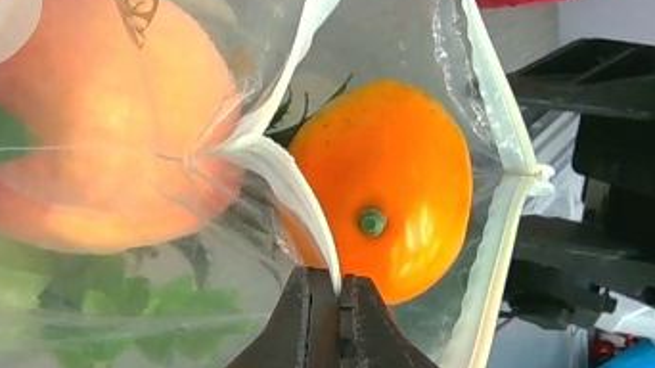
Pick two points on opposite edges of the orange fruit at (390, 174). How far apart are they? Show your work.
Physical span ≈ 5.9 cm
Endpoints: (354, 91), (437, 281)
Apparent span = √((437 - 354)² + (281 - 91)²) = 207 px
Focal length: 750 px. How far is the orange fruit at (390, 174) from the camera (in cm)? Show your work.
Distance from the camera = focal length · physical span / apparent span = 750 · 5.9 / 207 = 21.4 cm
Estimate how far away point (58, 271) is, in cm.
19.1
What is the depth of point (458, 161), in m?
0.213
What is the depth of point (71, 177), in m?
0.176
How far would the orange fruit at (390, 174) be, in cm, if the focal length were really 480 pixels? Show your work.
Distance from the camera = focal length · physical span / apparent span = 480 · 5.9 / 207 = 13.7 cm
